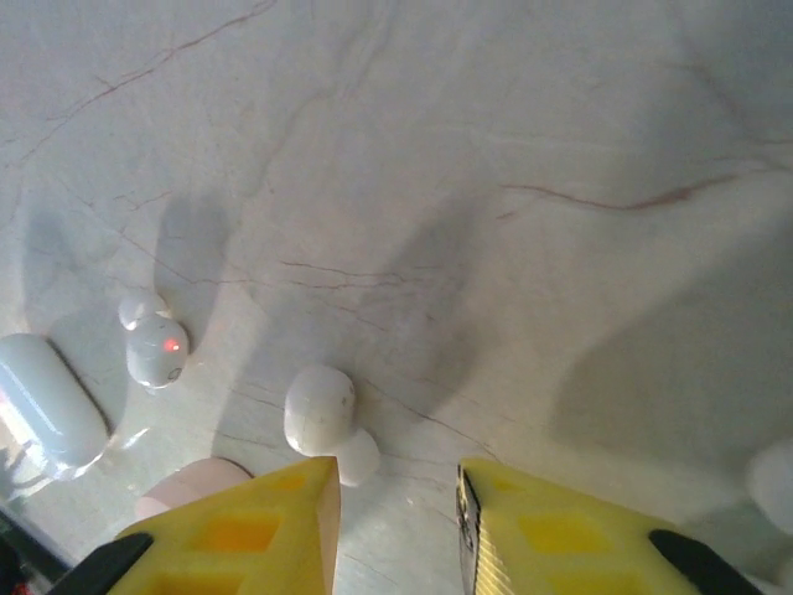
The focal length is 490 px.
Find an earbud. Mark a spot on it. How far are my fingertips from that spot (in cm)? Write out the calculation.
Where the fingertips would meet: pixel (398, 482), depth ≈ 9.3 cm
Earbud: pixel (157, 346), depth ≈ 13.1 cm
Ahead = object depth - fingertip depth = 13.1 - 9.3 = 3.8 cm
Right of the fingertips ≈ -6.4 cm
Down from the fingertips ≈ -2.2 cm
Distance = √(ahead² + right² + down²) = √(3.8² + (-6.4)² + (-2.2)²) = 7.8 cm
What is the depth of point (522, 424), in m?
0.09
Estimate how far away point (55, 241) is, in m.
0.16
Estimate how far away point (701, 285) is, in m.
0.07
